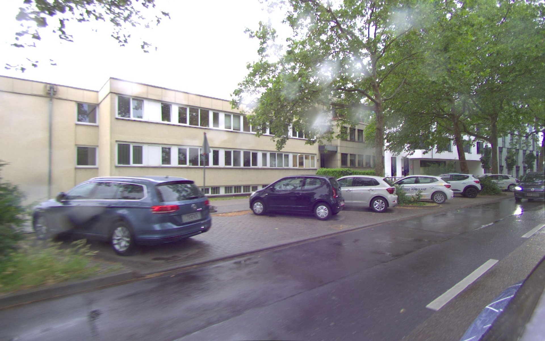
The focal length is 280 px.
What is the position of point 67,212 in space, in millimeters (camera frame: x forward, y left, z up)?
(6201, 4437, -968)

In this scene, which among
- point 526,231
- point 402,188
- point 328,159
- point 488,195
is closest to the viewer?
point 526,231

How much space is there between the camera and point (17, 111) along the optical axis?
16.7 m

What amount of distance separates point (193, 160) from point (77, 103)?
10.2 m

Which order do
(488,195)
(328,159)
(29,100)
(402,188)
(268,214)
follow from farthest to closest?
(328,159)
(488,195)
(29,100)
(402,188)
(268,214)

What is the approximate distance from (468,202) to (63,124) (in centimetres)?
2419

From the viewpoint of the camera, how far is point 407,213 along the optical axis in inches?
421

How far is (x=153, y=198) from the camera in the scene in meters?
5.27

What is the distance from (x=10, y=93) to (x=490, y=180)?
32.0 meters

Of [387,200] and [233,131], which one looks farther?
[233,131]

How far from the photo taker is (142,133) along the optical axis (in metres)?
17.8

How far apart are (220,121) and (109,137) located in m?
7.70

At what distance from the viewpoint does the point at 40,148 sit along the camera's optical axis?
57.0ft

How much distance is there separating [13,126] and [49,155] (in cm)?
231

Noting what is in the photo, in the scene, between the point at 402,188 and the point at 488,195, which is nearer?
the point at 402,188

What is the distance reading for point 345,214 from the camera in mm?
10416

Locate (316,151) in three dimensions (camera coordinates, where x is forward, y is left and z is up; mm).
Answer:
(28740, -4898, 1537)

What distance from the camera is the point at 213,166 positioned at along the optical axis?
2111cm

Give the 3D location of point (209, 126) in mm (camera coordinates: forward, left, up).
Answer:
(20997, 4398, 2937)

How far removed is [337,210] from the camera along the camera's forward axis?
9454 millimetres

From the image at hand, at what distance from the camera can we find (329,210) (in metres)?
9.26

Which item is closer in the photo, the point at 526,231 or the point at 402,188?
the point at 526,231

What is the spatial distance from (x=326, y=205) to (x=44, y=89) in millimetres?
18761
